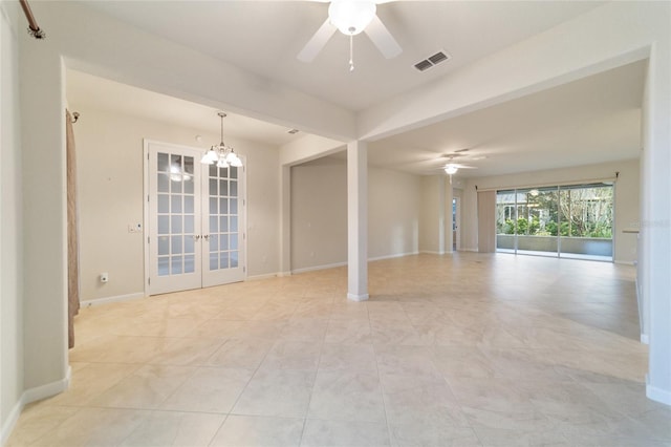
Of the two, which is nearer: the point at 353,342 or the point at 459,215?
the point at 353,342

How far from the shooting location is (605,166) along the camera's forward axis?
7387mm

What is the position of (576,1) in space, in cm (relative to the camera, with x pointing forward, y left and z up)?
(192, -179, 165)

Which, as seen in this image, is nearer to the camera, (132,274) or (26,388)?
(26,388)

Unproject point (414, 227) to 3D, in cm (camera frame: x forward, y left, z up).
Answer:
(952, -293, -14)

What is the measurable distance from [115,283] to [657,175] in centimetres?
619

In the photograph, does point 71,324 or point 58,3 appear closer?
point 58,3

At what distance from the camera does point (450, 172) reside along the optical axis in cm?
718

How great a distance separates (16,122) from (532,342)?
4.65 metres

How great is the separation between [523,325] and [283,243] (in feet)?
15.0

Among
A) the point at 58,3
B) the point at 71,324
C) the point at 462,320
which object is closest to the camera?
the point at 58,3

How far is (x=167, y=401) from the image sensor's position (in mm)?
1791

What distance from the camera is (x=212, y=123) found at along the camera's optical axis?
4441 mm

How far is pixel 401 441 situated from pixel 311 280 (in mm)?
4121

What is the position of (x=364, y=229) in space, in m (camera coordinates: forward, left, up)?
(4.09, -0.46, -0.09)

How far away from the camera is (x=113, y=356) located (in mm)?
2410

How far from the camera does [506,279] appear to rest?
5414 mm

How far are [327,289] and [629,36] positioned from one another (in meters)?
4.50

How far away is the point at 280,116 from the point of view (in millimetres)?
3129

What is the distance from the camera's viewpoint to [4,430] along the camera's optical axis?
1.48 meters

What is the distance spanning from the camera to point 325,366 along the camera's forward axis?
7.24ft

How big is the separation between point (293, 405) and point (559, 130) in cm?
597

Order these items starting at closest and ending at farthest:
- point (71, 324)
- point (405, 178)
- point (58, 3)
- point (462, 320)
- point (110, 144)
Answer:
point (58, 3), point (71, 324), point (462, 320), point (110, 144), point (405, 178)
